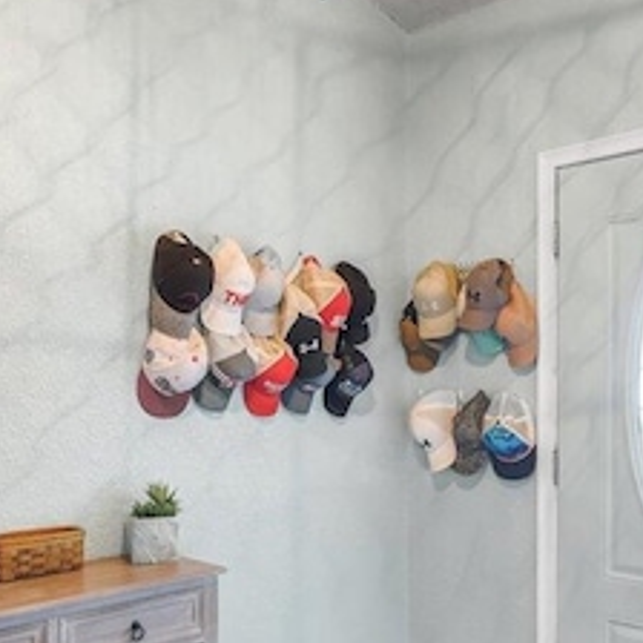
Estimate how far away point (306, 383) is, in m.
2.758
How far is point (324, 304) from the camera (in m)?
2.734
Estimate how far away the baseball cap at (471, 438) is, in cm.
295.9
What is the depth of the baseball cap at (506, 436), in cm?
284.2
